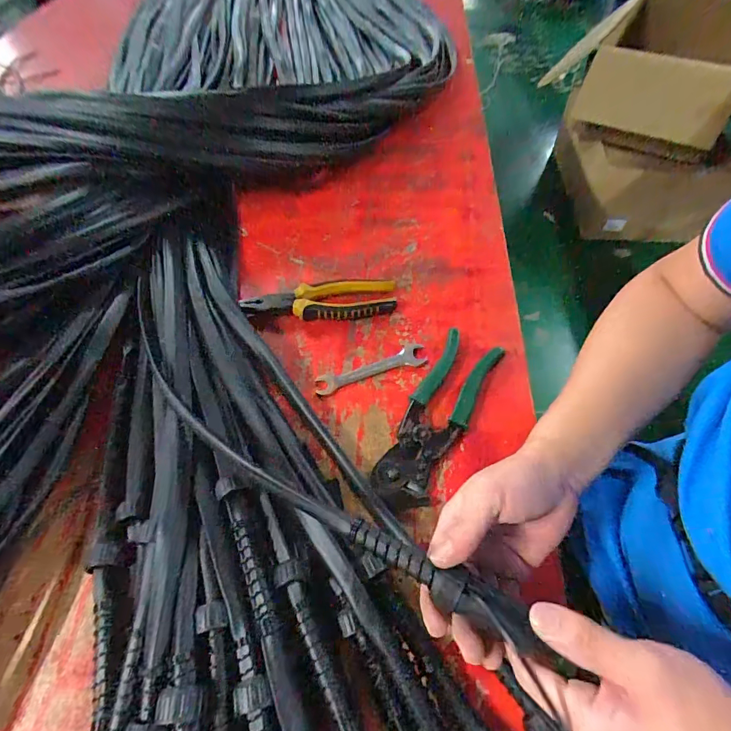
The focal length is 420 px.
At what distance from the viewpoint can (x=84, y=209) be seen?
56.2cm

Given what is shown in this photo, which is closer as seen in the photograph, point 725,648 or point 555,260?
point 725,648

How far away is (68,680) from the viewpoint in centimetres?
33.2

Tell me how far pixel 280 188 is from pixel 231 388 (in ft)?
1.216

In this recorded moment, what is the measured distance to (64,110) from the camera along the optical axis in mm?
565

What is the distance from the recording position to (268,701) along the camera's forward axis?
28.1cm

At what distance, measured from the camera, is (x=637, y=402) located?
355 millimetres

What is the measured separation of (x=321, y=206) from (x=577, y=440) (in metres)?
0.522

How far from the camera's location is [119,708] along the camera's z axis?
0.289 metres

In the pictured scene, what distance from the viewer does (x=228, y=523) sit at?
34.6 cm

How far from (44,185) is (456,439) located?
67.6 cm

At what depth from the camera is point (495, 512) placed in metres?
0.293

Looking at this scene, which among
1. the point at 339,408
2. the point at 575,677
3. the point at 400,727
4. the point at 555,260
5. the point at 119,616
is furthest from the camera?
the point at 555,260

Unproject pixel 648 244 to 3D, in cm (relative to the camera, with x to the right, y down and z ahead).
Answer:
(113.4, -48.6, 165.3)

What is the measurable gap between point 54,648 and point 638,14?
253.1cm

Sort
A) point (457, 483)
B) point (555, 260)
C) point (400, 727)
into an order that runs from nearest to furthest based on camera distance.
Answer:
point (400, 727) → point (457, 483) → point (555, 260)

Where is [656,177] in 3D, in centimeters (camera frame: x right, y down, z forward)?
(102.6, -66.1, 145.7)

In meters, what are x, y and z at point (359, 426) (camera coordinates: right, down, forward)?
(-0.006, 0.066, 0.444)

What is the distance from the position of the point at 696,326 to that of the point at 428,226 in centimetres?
37.5

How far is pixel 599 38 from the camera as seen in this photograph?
62.04 inches

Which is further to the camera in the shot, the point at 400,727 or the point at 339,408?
the point at 339,408

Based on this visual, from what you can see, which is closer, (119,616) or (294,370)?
(119,616)

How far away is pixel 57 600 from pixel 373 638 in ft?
0.921
